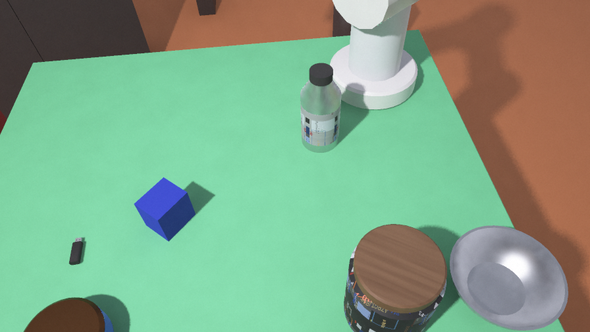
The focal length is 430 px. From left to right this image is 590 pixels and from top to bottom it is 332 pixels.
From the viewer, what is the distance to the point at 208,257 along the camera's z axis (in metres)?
0.52

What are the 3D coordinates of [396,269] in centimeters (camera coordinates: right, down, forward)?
(9.0, 9.2, 38.3)

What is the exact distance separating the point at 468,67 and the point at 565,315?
1130 millimetres

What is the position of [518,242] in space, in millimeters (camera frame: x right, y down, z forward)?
(253, 86, 489)

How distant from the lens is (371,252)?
15.54 inches

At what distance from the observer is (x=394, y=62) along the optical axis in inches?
25.34

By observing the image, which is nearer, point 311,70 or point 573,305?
point 311,70

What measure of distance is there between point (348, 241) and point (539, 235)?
45.48 inches

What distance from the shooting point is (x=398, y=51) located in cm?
63.1

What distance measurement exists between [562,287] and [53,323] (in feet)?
1.72

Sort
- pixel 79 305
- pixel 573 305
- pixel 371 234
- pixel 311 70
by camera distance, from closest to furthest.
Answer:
pixel 371 234 → pixel 79 305 → pixel 311 70 → pixel 573 305

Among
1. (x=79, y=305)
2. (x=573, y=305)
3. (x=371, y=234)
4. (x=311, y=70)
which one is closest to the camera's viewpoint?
(x=371, y=234)

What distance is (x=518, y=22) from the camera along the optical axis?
2165mm

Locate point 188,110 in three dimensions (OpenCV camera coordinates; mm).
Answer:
(-169, -87, 684)

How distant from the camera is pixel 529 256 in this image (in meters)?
0.48

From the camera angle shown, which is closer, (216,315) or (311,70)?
(216,315)

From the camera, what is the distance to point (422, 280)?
0.38 metres

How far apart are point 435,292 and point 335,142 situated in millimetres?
293

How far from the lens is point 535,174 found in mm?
1565

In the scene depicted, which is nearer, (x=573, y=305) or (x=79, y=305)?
(x=79, y=305)

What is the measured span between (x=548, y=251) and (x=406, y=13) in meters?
0.35

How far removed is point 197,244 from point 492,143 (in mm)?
1447

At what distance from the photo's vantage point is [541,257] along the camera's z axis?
474mm
